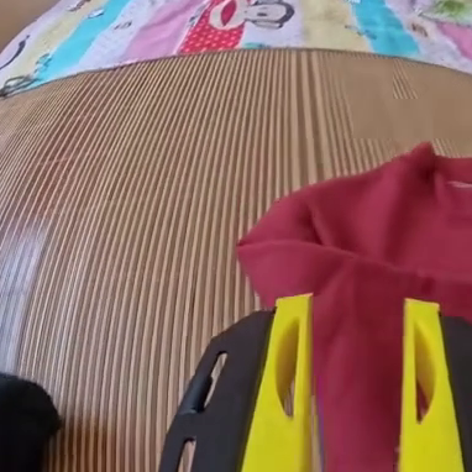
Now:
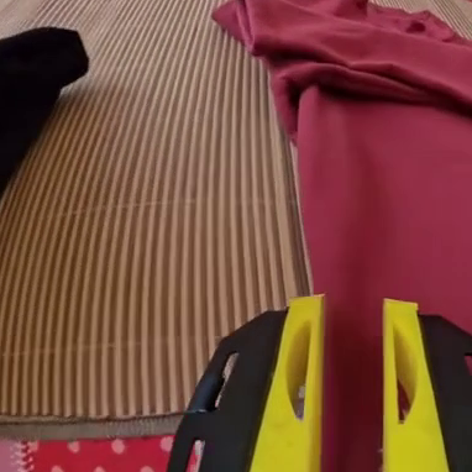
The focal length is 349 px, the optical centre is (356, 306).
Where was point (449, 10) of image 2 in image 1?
out of view
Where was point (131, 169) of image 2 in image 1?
out of view
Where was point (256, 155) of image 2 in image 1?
out of view
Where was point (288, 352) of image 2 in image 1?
moved
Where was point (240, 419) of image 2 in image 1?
on the gripper
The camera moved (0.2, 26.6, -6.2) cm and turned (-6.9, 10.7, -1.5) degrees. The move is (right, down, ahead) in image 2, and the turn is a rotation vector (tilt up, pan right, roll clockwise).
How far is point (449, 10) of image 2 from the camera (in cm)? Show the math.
Same point in image 1: out of view, so can't triangulate
Depth ≈ 56.8 cm
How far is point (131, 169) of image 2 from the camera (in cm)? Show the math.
Same point in image 1: out of view, so can't triangulate
Depth ≈ 22.7 cm
